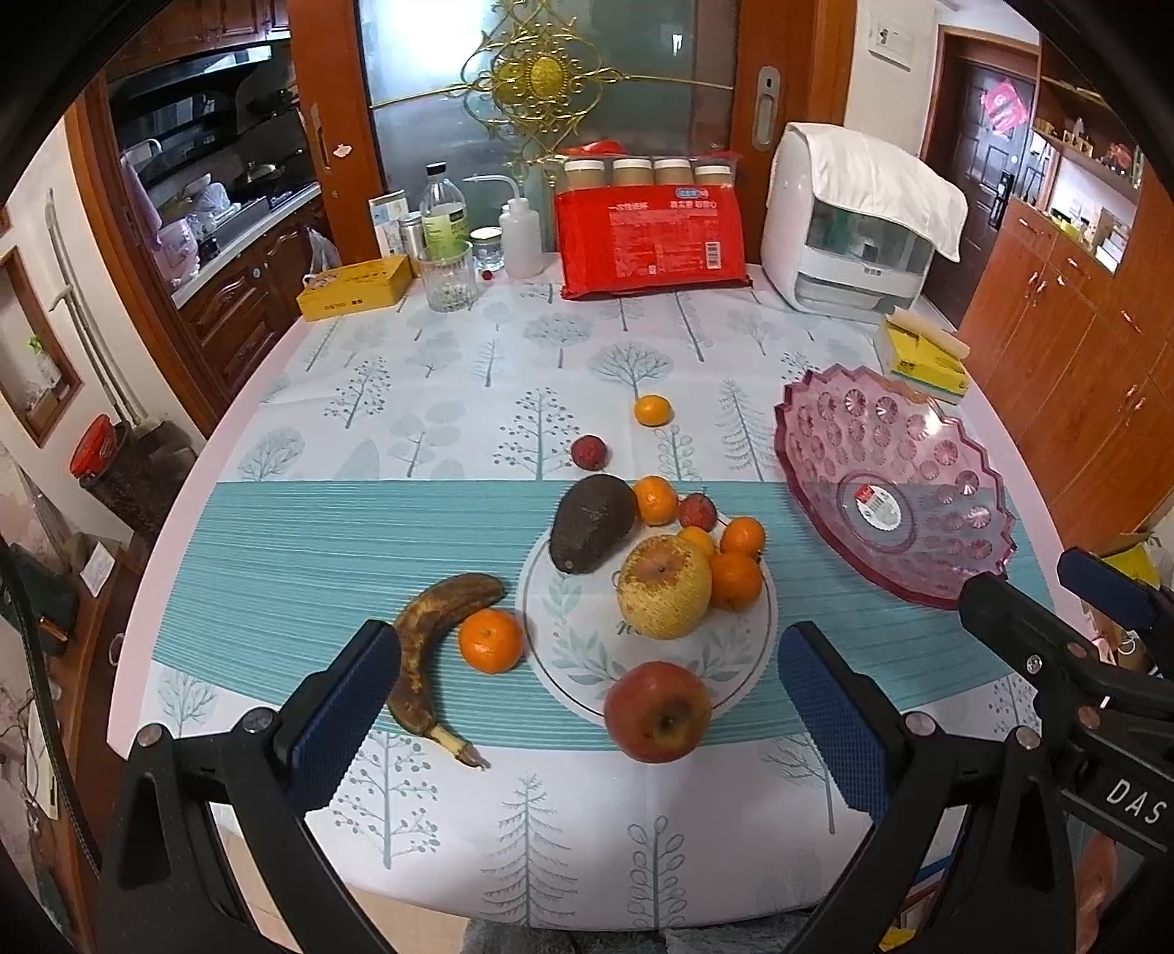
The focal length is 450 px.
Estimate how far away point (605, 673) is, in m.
0.302
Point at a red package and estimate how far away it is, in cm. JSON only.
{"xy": [650, 235], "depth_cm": 53.5}
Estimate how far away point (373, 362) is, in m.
0.525
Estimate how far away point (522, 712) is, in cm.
28.6
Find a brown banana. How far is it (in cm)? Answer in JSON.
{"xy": [430, 639], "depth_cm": 29.8}
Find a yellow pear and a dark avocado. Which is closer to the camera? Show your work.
Yellow pear: pixel (665, 588), depth ≈ 27.5 cm
Dark avocado: pixel (591, 522), depth ≈ 32.3 cm
Depths: 27.5 < 32.3
Closer: yellow pear
